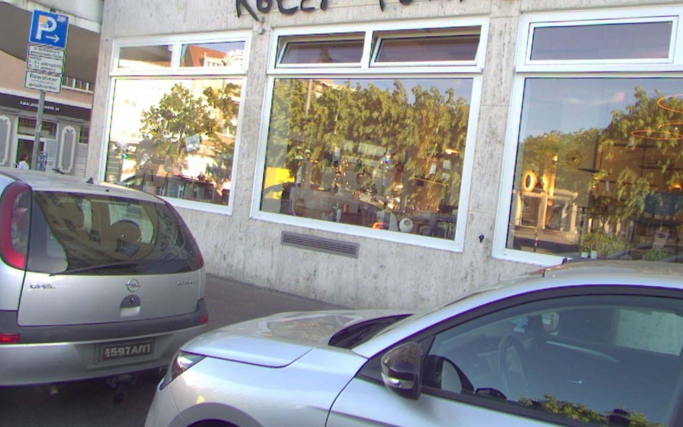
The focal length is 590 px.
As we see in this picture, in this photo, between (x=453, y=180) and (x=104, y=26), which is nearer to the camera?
(x=104, y=26)

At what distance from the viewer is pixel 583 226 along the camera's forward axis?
1087cm

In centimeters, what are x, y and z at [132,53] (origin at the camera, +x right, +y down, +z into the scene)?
(-369, -275, 1073)

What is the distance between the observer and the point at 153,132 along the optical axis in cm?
1125

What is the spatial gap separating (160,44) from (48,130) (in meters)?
20.6

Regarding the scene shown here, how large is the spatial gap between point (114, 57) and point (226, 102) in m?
5.85

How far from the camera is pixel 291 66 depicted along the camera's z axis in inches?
337

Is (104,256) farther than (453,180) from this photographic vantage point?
No

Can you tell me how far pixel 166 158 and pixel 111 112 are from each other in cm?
153

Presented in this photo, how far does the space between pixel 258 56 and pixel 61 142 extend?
21015 millimetres

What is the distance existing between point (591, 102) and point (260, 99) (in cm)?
643

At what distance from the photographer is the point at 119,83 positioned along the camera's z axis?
10514 mm

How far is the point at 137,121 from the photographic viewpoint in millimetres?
10955

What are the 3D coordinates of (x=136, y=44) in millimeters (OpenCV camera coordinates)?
(-3394, -2709, 10063)

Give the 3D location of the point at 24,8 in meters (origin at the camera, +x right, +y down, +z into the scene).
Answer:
(-4.98, -3.12, 9.67)

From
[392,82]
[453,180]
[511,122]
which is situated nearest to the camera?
[511,122]

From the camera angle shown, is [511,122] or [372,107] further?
[372,107]

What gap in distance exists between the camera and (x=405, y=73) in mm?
7011

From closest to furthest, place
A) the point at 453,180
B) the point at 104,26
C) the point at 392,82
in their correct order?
the point at 392,82 → the point at 104,26 → the point at 453,180

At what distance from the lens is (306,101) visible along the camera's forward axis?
1728 centimetres

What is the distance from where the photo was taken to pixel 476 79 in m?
6.51

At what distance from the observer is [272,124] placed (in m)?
8.29

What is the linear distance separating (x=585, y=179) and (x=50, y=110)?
909 inches
